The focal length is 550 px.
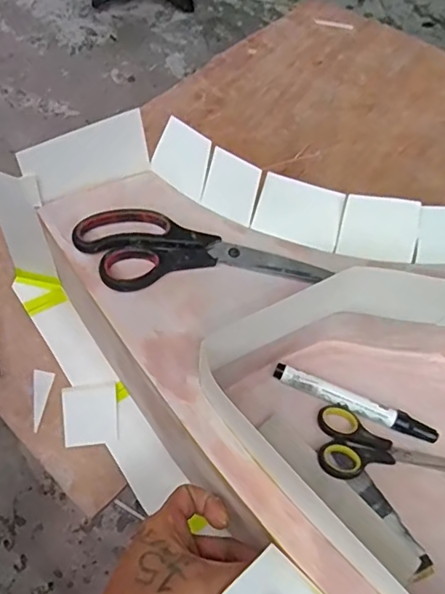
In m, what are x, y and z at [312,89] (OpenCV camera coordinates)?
(0.125, -0.290, 0.792)

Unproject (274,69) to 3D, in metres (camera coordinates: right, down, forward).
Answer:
(0.073, -0.325, 0.805)

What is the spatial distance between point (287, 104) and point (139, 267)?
17.21 inches

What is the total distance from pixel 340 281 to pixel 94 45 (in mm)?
997

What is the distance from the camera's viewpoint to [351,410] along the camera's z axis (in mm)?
473

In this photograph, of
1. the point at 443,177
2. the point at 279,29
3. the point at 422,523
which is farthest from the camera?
the point at 279,29

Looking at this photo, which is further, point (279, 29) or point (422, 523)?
point (279, 29)

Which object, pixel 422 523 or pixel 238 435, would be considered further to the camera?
pixel 422 523

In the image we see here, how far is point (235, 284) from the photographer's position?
0.44m

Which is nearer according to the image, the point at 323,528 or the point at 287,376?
the point at 323,528

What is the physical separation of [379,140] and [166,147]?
1.248 feet

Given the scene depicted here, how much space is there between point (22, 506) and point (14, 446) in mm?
80

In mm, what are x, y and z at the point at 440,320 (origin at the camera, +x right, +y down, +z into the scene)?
(176, 20, 456)

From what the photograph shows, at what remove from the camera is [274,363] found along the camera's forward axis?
49.1cm

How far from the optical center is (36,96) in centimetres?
109.2

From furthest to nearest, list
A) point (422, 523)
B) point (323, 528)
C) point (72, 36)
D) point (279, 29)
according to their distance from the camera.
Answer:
point (72, 36), point (279, 29), point (422, 523), point (323, 528)

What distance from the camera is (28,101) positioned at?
1086 mm

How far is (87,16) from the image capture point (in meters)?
1.22

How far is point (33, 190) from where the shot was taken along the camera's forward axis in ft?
1.47

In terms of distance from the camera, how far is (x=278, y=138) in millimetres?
737

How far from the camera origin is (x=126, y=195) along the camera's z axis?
46.9cm

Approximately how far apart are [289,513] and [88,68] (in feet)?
3.42

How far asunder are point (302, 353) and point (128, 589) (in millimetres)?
259
